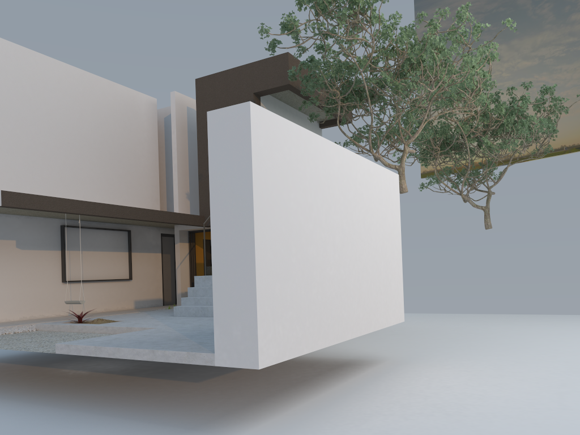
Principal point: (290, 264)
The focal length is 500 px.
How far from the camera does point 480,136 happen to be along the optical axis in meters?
15.7

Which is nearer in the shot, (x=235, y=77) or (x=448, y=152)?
(x=235, y=77)

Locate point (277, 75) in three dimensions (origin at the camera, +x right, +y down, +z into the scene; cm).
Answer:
(-29, -434, 1148)

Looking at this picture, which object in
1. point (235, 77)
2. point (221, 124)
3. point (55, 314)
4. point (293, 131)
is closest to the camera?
point (221, 124)

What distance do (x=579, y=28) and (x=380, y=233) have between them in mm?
16127

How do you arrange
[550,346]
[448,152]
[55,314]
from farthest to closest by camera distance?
[448,152] → [55,314] → [550,346]

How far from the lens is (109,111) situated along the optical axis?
1256cm

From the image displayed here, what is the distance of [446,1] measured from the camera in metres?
21.5

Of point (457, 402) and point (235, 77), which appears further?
point (235, 77)

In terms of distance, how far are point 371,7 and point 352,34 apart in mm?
1149

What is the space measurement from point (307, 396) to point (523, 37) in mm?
19121

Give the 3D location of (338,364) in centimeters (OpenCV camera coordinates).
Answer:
(78, 158, 795)

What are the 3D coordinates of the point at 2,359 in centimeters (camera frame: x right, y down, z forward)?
(-554, 183, 964)

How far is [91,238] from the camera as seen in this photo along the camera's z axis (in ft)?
39.1

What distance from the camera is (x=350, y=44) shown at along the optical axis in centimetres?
983

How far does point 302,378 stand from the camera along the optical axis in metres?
6.97

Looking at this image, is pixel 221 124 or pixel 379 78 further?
pixel 379 78

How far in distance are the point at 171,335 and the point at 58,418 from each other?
1543mm

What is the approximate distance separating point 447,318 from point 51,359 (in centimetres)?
1048

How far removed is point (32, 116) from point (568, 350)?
37.7 ft

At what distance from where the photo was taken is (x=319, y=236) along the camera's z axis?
549 centimetres

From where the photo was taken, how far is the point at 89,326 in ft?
26.0

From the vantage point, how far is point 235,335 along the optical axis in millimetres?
4488
